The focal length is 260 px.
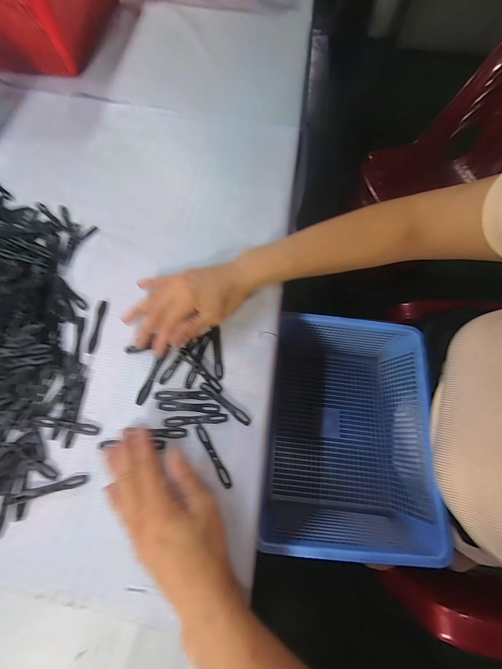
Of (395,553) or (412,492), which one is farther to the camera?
(412,492)

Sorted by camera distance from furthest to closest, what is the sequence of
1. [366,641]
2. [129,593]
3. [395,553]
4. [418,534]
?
[366,641] > [418,534] > [395,553] > [129,593]

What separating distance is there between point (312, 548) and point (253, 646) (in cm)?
14.3

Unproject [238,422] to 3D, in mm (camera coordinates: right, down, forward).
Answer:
(-13, 97, 284)

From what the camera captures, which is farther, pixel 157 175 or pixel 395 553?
pixel 157 175

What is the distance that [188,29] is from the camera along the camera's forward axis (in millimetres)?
572

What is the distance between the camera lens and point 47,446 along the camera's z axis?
275mm

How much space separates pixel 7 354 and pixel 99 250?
0.167 metres

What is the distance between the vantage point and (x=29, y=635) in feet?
0.748

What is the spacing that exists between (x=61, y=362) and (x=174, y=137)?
0.415m

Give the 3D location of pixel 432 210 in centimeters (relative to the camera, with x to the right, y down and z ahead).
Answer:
(19.1, -13.0, 26.3)

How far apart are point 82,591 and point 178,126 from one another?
639 mm

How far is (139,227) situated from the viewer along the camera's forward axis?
38.3cm

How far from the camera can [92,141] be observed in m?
0.430

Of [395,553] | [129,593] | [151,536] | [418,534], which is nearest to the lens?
[151,536]

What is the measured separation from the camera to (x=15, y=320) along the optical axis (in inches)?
12.17

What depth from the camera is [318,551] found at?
300mm

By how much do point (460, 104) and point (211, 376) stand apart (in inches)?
39.82

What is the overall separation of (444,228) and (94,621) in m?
0.495

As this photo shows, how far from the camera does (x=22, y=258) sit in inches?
13.41

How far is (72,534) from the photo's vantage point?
253mm

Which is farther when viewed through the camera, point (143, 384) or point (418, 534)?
point (418, 534)

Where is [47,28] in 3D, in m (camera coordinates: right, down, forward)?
(-0.332, -0.502, 0.420)
